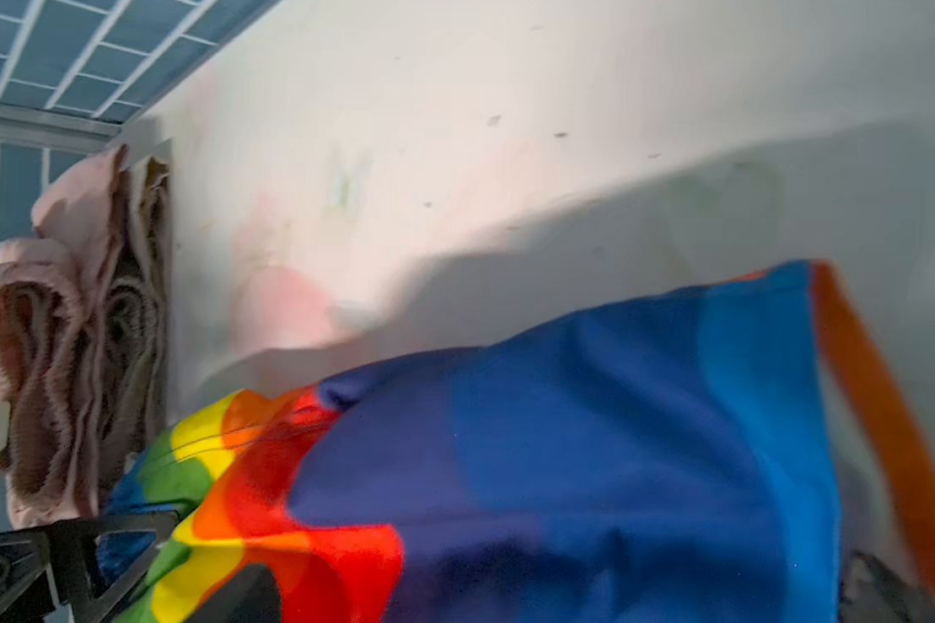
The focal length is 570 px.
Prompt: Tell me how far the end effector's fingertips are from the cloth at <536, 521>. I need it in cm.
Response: 4.8

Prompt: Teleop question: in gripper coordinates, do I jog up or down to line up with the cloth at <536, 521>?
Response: down

